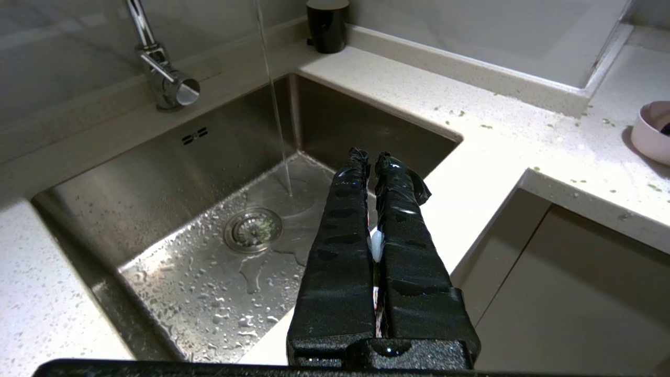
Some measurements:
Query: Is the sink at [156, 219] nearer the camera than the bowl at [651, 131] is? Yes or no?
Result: no
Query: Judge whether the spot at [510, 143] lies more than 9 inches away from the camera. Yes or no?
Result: yes
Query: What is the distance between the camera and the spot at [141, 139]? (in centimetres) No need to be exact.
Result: 55 centimetres
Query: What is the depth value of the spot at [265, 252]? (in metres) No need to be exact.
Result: 0.65 metres
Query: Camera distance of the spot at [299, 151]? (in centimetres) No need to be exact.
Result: 84 centimetres
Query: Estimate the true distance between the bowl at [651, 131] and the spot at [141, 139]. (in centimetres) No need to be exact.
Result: 76 centimetres
